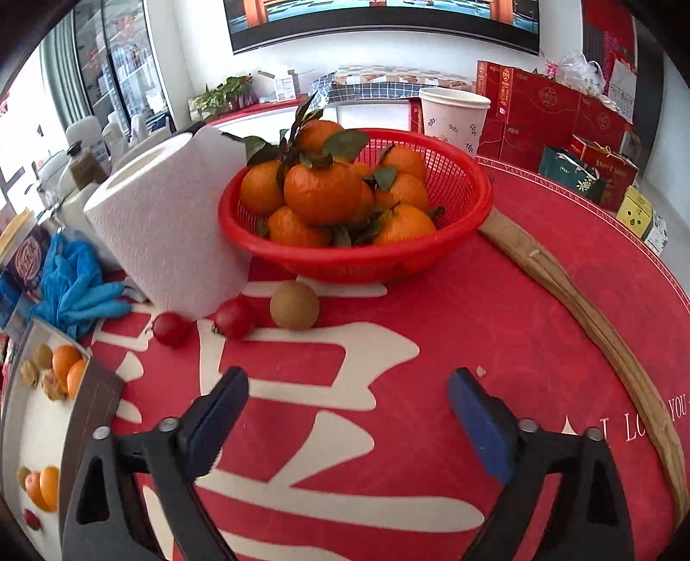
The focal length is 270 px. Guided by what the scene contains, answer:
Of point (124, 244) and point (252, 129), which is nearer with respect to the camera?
point (124, 244)

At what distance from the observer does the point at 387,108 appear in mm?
1128

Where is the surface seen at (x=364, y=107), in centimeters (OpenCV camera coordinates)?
(8.5, -98.6, 114.4)

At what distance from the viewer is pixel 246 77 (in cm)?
118.2

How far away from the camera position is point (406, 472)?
0.303 feet

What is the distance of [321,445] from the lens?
103 millimetres

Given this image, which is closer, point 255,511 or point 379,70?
point 255,511

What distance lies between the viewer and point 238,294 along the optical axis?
16.1 centimetres

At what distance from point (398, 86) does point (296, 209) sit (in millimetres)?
1333

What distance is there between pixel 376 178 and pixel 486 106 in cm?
14.7

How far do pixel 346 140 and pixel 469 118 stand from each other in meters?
0.137

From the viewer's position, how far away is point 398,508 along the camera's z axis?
8.2cm

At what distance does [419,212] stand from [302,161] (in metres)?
0.068

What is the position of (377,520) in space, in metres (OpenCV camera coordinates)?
(0.012, 0.093, 0.080)

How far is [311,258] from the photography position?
102mm

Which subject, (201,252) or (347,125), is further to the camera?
(347,125)

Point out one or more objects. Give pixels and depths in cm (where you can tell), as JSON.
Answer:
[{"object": "paper towel roll", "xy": [164, 224], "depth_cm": 10.4}, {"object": "longan", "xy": [294, 305], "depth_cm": 12.6}, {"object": "paper cup", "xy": [452, 116], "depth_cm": 18.3}, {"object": "wooden strip", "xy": [582, 302]}]

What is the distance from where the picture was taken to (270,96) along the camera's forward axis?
1276 mm
